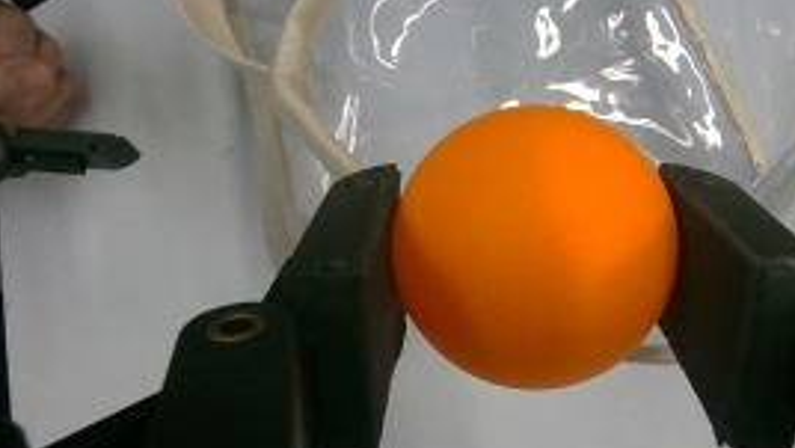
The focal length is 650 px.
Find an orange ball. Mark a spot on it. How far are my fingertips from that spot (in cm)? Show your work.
Where the fingertips would meet: pixel (533, 268), depth ≈ 11.2 cm
Orange ball: pixel (532, 244), depth ≈ 8.7 cm
Forward = object depth - fingertip depth = 8.7 - 11.2 = -2.5 cm
Right of the fingertips ≈ -0.2 cm
Down from the fingertips ≈ -0.5 cm
Distance = sqrt(forward^2 + right^2 + down^2) = sqrt((-2.5)^2 + (-0.2)^2 + (-0.5)^2) = 2.6 cm
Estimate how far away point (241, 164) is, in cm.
35.0
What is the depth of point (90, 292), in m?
0.336
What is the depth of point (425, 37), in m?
0.364
